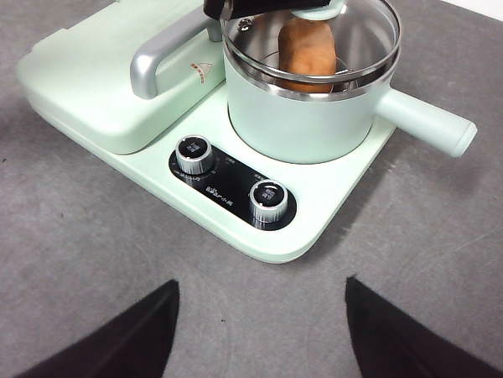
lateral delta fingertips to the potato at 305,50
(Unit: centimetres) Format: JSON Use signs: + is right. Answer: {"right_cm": 3.8}
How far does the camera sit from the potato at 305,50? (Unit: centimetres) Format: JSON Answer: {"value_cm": 32.9}
